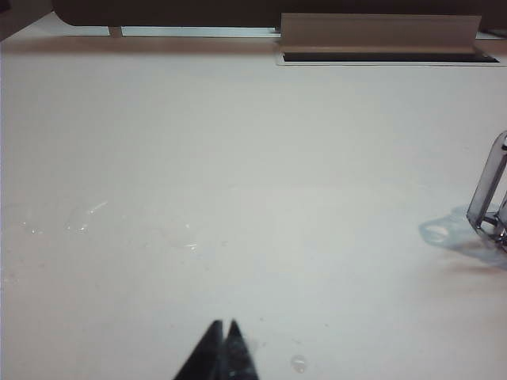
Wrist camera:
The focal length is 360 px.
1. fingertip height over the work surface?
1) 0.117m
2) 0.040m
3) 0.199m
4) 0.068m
1
